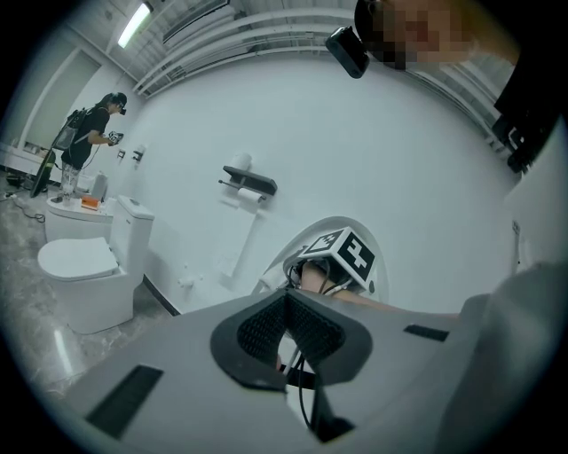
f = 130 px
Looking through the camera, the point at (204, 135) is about 81 cm away.
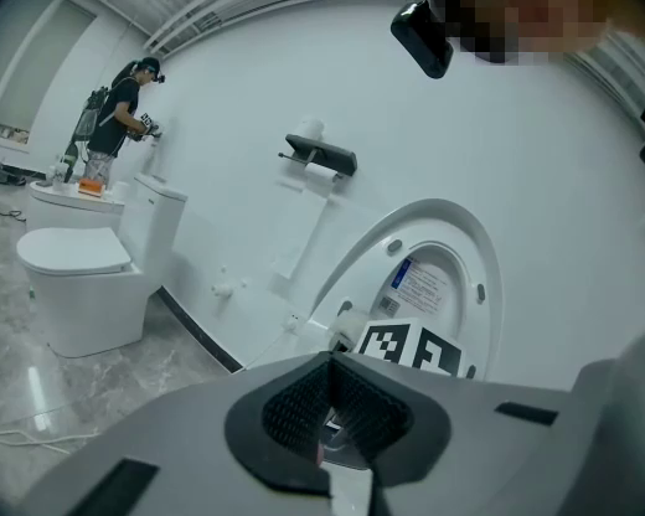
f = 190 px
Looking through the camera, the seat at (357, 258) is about 39 cm away.
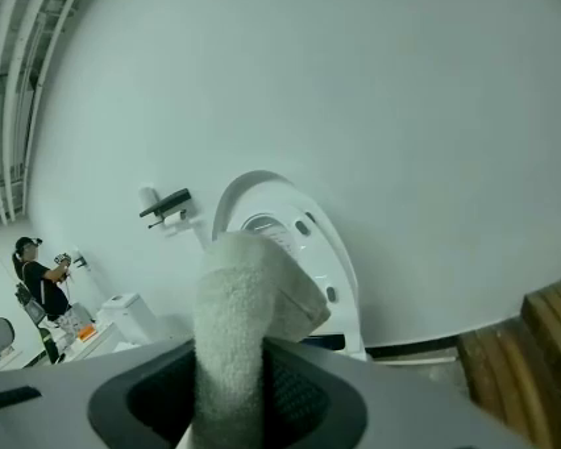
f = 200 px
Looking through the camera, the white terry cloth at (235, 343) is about 8 cm away.
